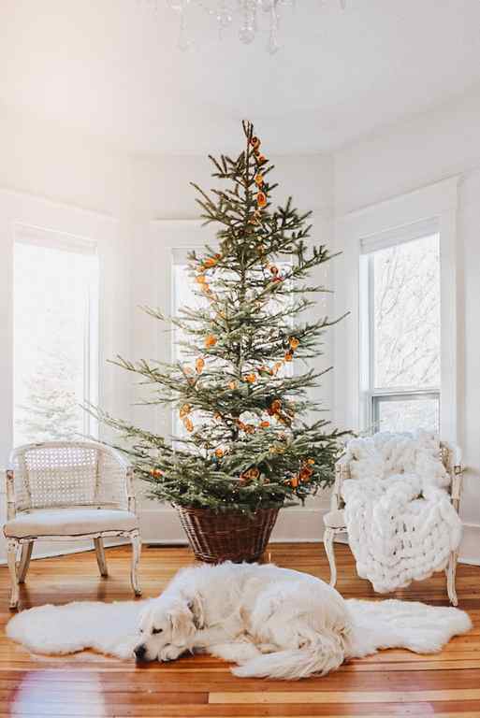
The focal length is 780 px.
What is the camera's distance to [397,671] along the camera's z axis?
2.73m

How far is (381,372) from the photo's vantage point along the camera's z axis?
5.40 m

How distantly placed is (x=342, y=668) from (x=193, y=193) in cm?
379

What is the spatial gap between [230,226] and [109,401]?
1.68m

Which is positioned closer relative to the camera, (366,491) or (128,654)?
(128,654)

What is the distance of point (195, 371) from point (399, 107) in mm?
2169

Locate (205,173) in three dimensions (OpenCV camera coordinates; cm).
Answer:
(-25, -136, 569)

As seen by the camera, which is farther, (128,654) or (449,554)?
(449,554)

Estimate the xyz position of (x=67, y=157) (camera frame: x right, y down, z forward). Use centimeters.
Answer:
(-118, -139, 533)

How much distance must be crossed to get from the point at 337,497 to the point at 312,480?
28cm

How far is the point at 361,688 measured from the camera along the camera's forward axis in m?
2.58

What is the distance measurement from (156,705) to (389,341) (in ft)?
11.2

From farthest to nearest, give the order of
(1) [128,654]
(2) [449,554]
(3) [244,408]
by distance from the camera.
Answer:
(3) [244,408]
(2) [449,554]
(1) [128,654]

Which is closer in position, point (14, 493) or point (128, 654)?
point (128, 654)

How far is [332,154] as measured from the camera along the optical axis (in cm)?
570

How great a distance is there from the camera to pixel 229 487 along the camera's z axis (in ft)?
13.5

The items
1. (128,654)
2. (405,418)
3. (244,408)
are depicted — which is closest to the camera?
(128,654)

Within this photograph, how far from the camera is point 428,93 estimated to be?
477cm

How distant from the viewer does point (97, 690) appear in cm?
257

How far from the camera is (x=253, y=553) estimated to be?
171 inches

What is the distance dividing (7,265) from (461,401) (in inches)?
117

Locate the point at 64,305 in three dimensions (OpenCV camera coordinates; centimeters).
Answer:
(-122, -37, 538)

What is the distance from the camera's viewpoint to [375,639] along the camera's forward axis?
3.03 m
